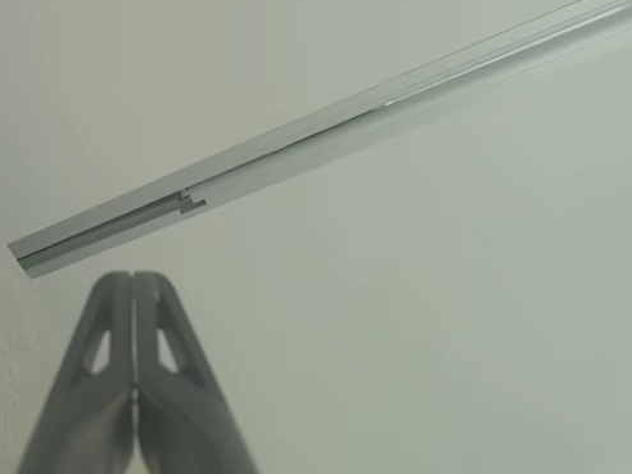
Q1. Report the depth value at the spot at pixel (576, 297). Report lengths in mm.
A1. 1094 millimetres.

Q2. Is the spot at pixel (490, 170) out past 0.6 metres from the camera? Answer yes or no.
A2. Yes.

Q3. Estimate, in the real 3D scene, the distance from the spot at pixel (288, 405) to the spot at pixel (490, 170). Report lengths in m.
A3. 0.470 metres.

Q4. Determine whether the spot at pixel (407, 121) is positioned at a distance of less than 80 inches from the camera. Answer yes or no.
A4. Yes.

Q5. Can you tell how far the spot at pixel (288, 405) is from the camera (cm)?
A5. 105.4 centimetres.

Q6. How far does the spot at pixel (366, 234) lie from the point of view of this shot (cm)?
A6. 92.2 centimetres.

